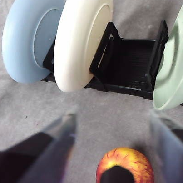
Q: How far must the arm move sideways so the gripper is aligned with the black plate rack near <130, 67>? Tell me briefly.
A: About 33 mm right, I think.
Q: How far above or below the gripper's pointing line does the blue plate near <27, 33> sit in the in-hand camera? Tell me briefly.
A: The blue plate near <27, 33> is 13 mm up.
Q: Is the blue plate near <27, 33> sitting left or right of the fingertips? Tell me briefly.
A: Left, that's it.
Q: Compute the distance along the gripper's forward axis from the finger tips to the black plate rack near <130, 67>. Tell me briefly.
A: Roughly 257 mm.
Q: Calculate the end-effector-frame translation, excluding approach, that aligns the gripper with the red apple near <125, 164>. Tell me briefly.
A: That's 14 mm right and 125 mm down.
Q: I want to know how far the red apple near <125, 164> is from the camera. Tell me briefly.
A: The red apple near <125, 164> sits about 255 mm away.
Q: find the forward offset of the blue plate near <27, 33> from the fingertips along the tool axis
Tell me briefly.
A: The blue plate near <27, 33> is 214 mm ahead.
